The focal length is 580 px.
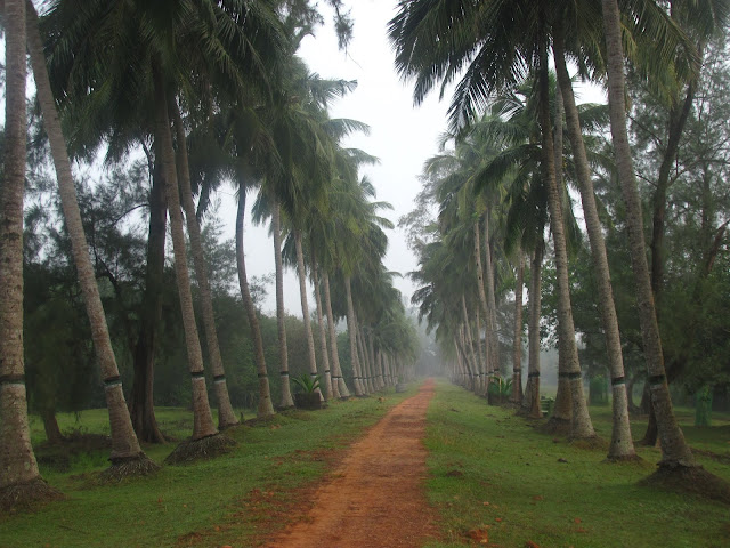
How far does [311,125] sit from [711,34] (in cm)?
1251

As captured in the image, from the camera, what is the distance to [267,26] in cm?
1336

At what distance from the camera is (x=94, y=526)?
24.0 ft

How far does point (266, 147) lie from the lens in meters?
17.3

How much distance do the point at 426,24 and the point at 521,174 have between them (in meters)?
9.35

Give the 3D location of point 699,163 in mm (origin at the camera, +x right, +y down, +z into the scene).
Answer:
(9976, -3280, 17391)

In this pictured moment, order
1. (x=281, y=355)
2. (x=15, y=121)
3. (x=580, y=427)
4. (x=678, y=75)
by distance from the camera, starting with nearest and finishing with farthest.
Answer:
1. (x=15, y=121)
2. (x=678, y=75)
3. (x=580, y=427)
4. (x=281, y=355)

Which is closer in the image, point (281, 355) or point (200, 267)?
point (200, 267)

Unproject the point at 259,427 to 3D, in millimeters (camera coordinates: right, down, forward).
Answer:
(-3226, 4691, 17844)

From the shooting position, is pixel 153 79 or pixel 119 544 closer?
pixel 119 544

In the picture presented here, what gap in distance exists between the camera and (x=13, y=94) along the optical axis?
9.18 metres

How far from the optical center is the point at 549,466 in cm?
1131

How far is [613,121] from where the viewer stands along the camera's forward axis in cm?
988

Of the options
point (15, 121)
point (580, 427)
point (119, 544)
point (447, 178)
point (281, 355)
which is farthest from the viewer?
point (447, 178)

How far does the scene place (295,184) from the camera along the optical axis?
19859 millimetres

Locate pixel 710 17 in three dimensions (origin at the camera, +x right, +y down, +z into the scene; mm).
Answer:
(6688, -4964, 11312)

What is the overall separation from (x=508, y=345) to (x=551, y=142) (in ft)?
149

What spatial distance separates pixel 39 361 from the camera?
631 inches

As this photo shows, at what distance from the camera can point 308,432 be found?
54.5 ft

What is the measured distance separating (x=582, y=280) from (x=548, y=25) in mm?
12837

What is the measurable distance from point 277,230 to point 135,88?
33.8ft

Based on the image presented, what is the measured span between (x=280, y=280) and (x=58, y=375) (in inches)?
373
